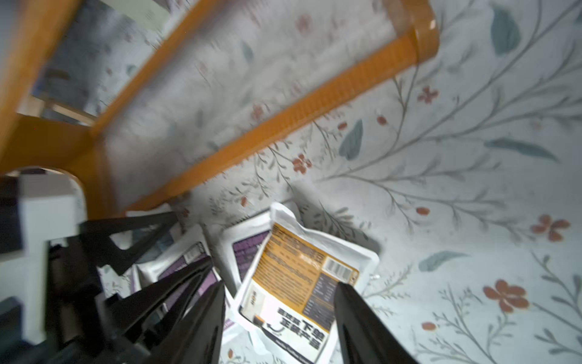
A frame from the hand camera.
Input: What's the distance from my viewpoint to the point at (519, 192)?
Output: 13cm
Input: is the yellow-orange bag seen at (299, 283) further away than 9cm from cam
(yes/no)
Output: yes
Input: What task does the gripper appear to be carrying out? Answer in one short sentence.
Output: It seems to be reaching to pick up one of the small packets.
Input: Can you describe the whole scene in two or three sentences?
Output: Black gripper fingers reach in from the lower left toward some small packets with white edges, one with an orange-brown front and others with purple. They lie on a pale surface printed with flowers, leaves and branches. An orange-brown bar or frame runs diagonally across the upper part of the view, and the upper left is blurry.
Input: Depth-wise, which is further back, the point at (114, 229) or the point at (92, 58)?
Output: the point at (92, 58)
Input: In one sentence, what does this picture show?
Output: It shows a black gripper close to a few small packets on a pale floral-patterned surface, beside an orange-brown frame.
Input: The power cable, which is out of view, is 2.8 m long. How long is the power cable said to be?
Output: 2.8 m
